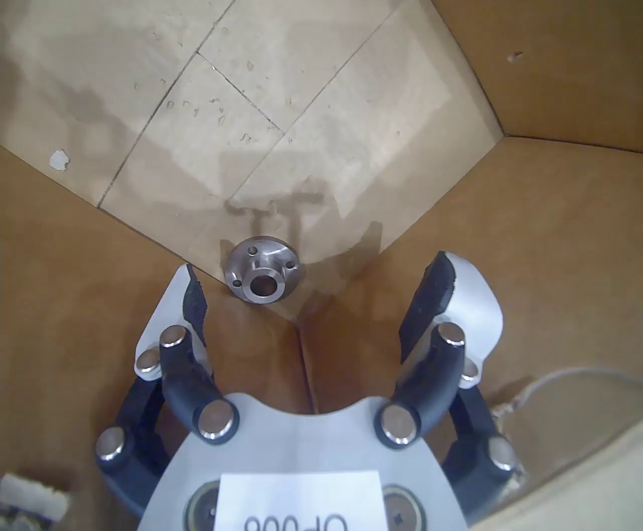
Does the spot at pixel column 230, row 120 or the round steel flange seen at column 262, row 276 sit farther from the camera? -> I think the round steel flange seen at column 262, row 276.
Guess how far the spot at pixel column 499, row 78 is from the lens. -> The depth is 15.8 cm.
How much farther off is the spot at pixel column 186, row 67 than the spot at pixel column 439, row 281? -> My estimate is 5.3 cm.
